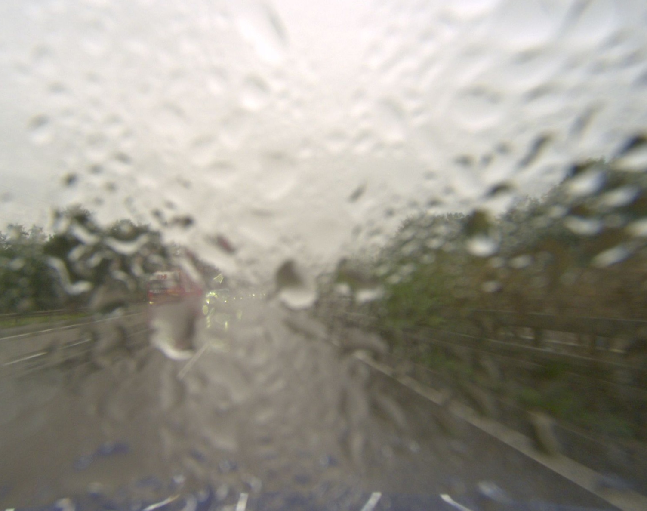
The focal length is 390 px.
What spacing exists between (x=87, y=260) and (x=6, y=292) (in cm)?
1199

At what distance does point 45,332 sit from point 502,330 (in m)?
18.7

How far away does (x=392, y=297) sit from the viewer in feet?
30.4

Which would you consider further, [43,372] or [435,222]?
[435,222]

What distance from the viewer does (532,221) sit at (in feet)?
158

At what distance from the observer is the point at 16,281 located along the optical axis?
142 ft

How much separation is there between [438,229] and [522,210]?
3286cm

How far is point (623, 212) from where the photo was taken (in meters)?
37.1

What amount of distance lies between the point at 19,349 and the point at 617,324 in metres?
14.3

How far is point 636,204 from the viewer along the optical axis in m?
35.6

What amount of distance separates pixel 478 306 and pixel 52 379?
818 centimetres

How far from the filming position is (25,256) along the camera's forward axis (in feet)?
143

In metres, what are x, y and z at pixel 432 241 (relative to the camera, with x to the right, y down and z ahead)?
(17.80, -1.83, 74.10)

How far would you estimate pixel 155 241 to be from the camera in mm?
69019

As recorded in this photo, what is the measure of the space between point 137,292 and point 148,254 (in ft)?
45.6

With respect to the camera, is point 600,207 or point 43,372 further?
point 600,207

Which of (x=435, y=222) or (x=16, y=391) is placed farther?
(x=435, y=222)

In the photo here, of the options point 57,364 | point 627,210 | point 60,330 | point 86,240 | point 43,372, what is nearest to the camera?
point 43,372

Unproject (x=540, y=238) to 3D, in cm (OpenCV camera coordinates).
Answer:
(2051, -127, 4438)

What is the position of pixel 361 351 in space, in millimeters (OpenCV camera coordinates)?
(874, 2568, 10524)

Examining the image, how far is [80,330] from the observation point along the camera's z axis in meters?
16.8

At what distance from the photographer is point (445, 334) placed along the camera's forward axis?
25.5 ft

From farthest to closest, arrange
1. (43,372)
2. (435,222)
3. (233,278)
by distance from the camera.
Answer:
(435,222) > (43,372) > (233,278)
